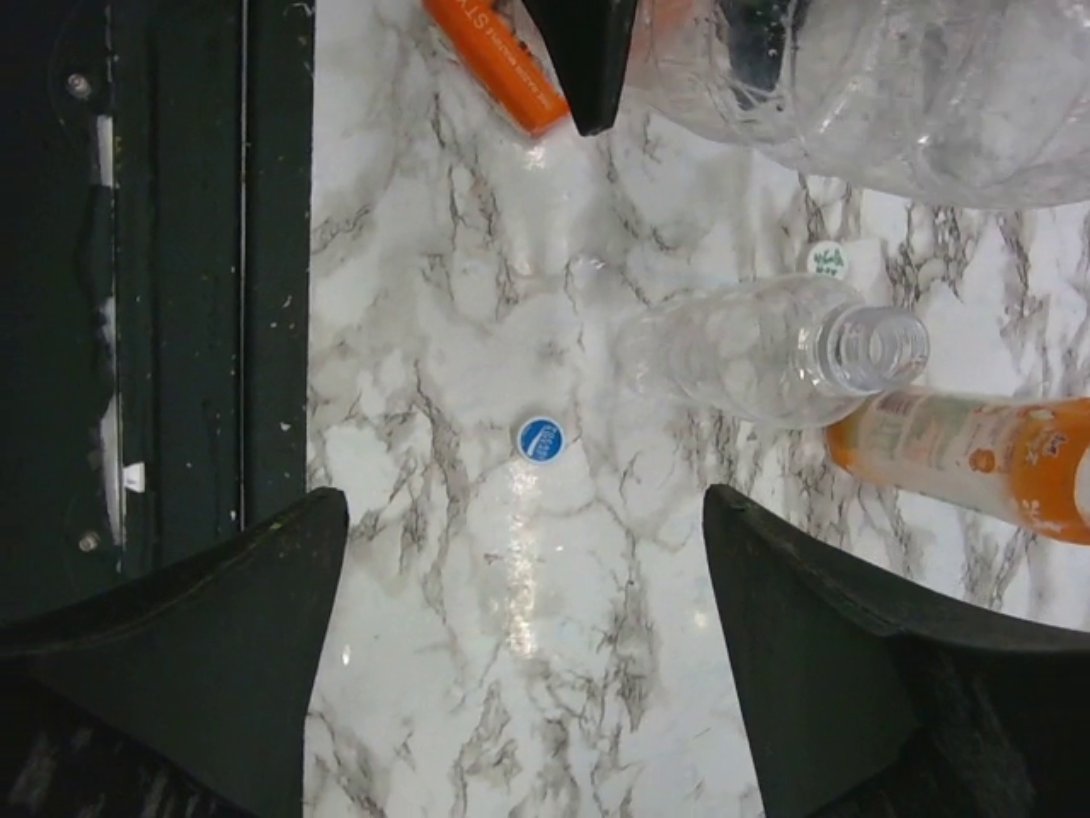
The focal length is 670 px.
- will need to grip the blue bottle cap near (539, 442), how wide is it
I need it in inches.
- 1.1 in
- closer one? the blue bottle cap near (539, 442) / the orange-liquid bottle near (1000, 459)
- The orange-liquid bottle
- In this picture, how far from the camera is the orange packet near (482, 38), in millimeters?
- 354 mm
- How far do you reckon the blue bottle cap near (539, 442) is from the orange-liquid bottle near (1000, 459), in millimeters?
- 229 mm
